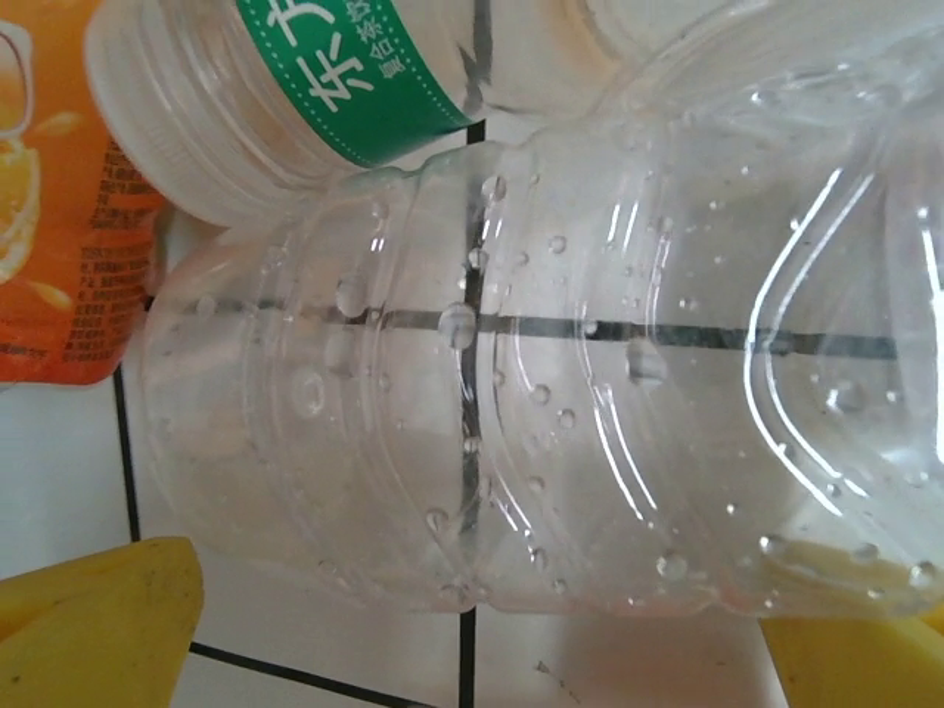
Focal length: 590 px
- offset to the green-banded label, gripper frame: 1.8 cm left; 7.4 cm up; 1.5 cm forward.
